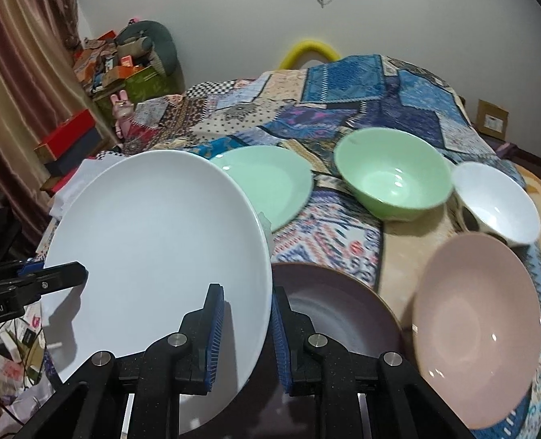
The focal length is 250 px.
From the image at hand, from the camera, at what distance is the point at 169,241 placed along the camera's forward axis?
0.15 metres

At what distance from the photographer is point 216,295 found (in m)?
0.11

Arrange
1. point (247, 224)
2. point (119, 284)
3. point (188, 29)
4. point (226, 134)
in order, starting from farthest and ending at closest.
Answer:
point (188, 29) → point (226, 134) → point (119, 284) → point (247, 224)

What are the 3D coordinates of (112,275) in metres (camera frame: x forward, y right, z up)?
(0.156, -0.118, -0.041)

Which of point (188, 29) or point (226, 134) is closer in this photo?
point (226, 134)

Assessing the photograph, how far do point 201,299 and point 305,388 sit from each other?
0.09 meters

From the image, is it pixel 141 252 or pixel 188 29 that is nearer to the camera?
pixel 141 252

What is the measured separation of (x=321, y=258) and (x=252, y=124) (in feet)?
1.48

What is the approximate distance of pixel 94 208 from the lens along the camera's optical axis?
0.534 ft

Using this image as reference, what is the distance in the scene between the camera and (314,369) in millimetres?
69

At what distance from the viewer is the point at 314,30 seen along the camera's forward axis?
1149 mm

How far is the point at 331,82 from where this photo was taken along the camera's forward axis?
0.67 metres

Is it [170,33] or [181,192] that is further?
[170,33]

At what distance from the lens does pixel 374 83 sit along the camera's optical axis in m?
0.59

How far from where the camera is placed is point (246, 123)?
1.920ft

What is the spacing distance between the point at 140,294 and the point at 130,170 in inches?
3.55

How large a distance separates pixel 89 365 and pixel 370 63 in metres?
0.85

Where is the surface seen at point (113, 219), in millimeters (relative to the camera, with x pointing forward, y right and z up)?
(165, -120, 1)

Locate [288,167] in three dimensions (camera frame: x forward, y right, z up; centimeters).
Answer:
(34.1, 2.6, 7.2)

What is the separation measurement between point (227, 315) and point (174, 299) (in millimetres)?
43

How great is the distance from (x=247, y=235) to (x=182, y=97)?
41.58 inches

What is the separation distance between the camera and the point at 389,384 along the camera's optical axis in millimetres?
56

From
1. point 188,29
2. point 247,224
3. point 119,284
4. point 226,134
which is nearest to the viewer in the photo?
point 247,224
